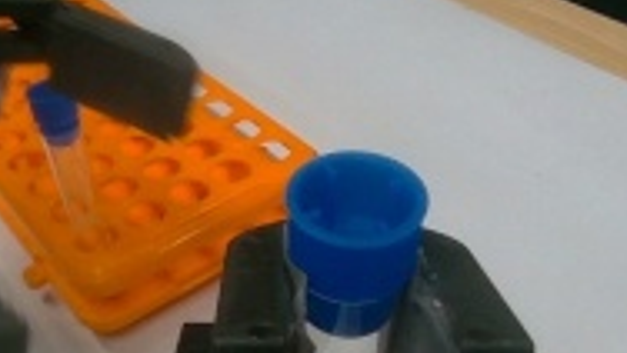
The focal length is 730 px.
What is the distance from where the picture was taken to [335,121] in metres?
0.434

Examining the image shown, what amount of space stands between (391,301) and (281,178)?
238 millimetres

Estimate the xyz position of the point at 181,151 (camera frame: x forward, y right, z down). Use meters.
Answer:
(0.334, -0.061, -0.011)

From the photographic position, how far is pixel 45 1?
191mm

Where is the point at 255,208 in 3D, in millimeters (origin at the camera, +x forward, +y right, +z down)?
(311, -25, 14)

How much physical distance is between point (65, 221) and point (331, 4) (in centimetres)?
31.7

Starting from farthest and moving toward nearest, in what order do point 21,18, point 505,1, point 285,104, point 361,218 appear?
point 505,1 → point 285,104 → point 21,18 → point 361,218

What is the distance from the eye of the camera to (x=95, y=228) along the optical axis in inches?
11.50

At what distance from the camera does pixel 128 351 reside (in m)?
0.301

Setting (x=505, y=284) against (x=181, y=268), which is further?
(x=505, y=284)

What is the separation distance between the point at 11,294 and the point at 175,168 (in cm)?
9.7

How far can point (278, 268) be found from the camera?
0.079 meters

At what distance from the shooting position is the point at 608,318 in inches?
12.37

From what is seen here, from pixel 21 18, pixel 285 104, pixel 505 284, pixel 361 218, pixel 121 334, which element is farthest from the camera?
pixel 285 104

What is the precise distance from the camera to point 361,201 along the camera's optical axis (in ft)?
0.260

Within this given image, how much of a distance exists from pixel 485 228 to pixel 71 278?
0.197 meters

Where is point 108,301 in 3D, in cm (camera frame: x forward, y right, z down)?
(29.3, -8.5, 5.2)

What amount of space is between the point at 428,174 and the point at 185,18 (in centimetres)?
24.1

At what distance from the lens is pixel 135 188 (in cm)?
31.9

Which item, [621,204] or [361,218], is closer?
[361,218]

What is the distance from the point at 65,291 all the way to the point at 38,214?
0.034 metres

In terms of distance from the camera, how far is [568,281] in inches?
13.06

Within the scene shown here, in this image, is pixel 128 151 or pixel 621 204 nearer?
pixel 128 151
